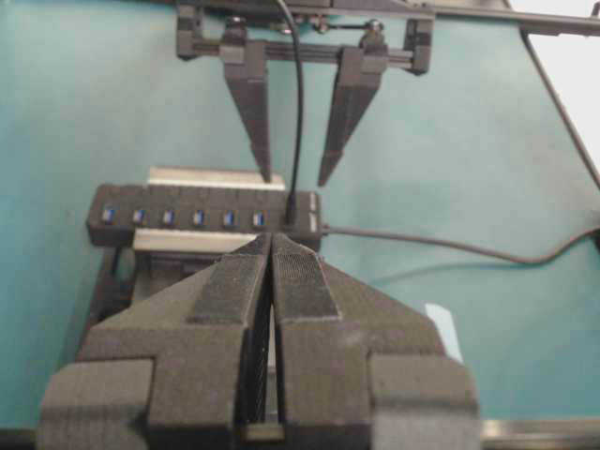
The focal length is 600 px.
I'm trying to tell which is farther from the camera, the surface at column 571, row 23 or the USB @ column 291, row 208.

The more distant is the surface at column 571, row 23.

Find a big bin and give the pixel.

I don't see a big bin.

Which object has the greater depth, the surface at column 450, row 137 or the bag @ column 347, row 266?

I can't find the bag in this picture.

